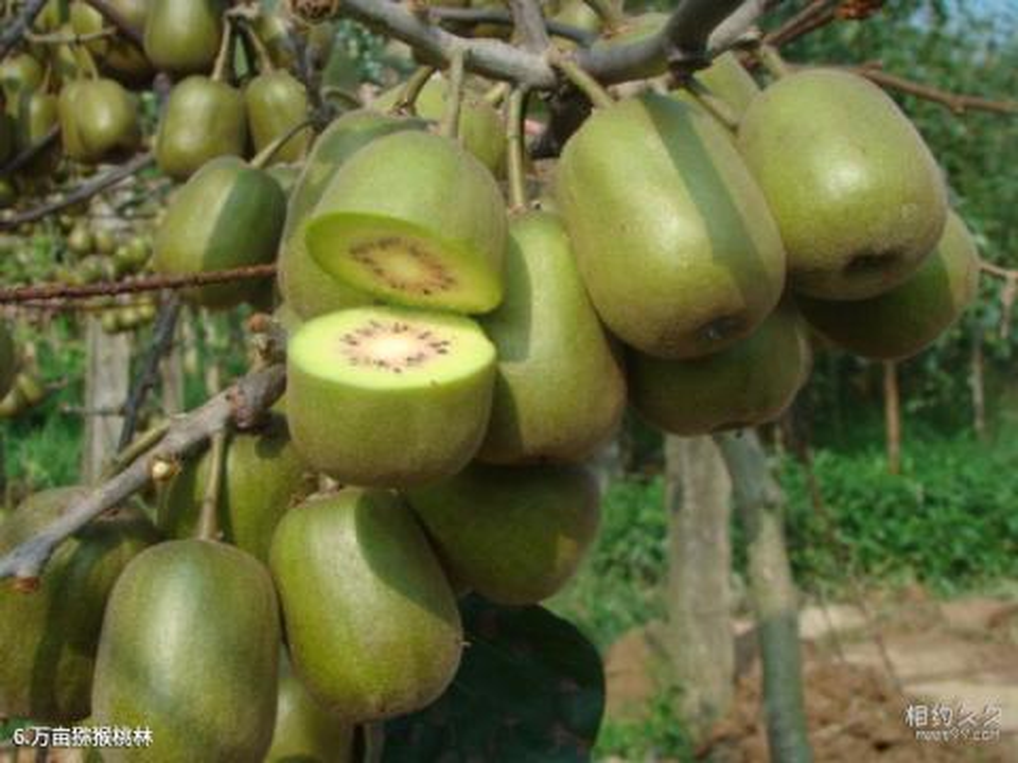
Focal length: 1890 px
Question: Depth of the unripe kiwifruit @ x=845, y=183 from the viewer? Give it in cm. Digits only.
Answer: 44

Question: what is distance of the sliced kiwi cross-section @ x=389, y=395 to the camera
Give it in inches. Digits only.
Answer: 16

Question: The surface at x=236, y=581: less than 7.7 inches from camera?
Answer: No.

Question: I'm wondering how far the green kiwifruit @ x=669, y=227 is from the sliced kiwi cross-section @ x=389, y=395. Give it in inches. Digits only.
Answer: 3

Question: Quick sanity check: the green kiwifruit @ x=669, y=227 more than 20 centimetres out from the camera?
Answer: Yes.

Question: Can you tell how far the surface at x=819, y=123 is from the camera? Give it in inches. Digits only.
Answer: 17

